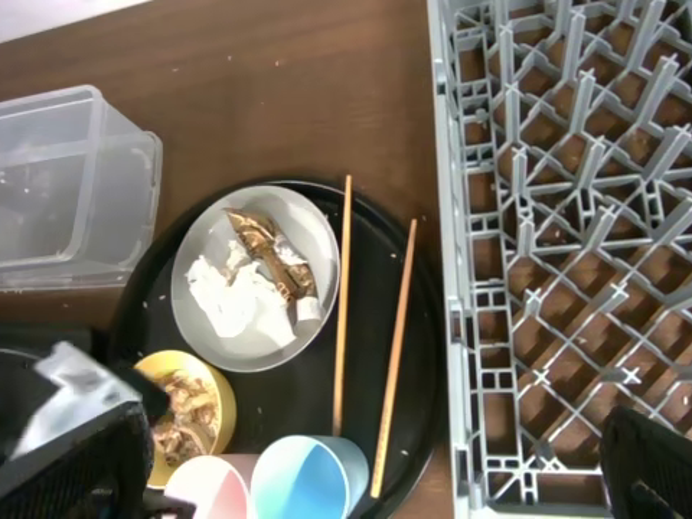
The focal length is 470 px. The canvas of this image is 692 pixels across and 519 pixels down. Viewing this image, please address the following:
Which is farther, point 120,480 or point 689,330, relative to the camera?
point 689,330

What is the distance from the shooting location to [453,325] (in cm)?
32.3

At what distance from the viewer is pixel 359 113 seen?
0.506 metres

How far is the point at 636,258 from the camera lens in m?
0.368

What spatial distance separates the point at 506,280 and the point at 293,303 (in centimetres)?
19.3

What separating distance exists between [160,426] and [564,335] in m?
0.379

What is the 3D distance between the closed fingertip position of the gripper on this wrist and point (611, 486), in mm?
49

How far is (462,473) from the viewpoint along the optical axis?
300mm

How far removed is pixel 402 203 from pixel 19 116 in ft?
1.446

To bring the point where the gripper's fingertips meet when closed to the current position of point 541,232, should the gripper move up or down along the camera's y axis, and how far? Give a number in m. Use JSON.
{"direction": "up", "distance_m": 0.057}

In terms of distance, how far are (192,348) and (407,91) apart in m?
0.344

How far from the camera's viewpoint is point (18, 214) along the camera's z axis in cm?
63.2

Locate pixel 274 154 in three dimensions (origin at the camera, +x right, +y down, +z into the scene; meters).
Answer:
(-0.079, -0.117, 0.528)

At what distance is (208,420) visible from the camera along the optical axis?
1.471ft

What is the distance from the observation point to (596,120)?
408 mm

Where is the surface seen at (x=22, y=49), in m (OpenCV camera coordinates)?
(-0.488, -0.317, 0.724)

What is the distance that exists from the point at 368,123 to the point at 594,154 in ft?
0.786

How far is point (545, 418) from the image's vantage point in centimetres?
36.5

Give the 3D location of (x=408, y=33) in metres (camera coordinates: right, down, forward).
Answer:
(0.070, -0.249, 0.510)

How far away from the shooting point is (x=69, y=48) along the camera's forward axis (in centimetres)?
68.9

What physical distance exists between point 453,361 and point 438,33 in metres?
0.260

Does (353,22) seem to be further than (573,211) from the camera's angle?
Yes

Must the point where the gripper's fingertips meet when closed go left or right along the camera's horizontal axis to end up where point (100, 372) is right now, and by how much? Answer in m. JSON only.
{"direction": "left", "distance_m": 0.146}

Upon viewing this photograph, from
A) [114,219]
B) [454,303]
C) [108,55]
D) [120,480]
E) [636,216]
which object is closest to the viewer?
[120,480]

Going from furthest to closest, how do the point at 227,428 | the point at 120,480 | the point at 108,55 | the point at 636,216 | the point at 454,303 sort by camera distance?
the point at 108,55
the point at 227,428
the point at 636,216
the point at 454,303
the point at 120,480

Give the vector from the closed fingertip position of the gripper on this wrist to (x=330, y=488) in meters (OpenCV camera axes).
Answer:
(-0.016, 0.148, 0.280)
